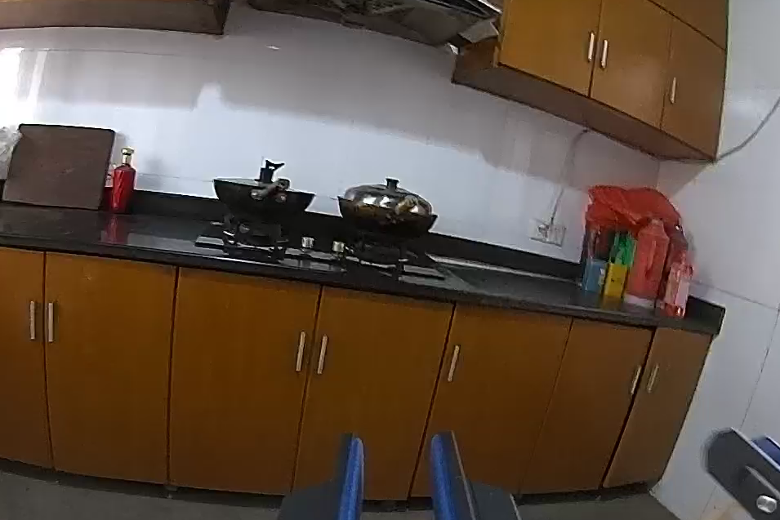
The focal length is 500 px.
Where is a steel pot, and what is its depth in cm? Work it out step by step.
Location: (391, 211)
Opposite edges: (340, 207), (431, 207)
Size in pixels = 431 - 340 = 91 px
True size ≈ 28.0 cm
Depth = focal length × true size / size in pixels = 500 × 28.0 / 91 = 153.8 cm
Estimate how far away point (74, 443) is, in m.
1.215
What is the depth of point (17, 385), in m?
1.117
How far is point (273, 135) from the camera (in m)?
1.654
